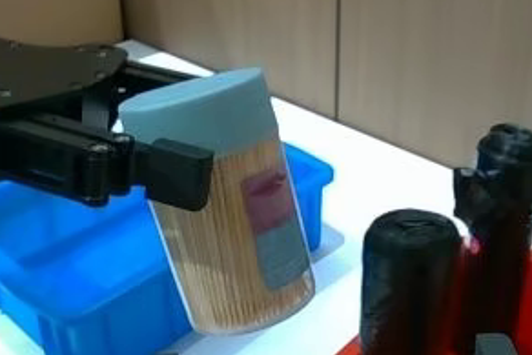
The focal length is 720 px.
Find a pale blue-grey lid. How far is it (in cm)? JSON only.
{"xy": [219, 111], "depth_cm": 22.0}
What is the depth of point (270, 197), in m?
0.232
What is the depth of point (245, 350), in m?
0.483
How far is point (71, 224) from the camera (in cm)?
58.2
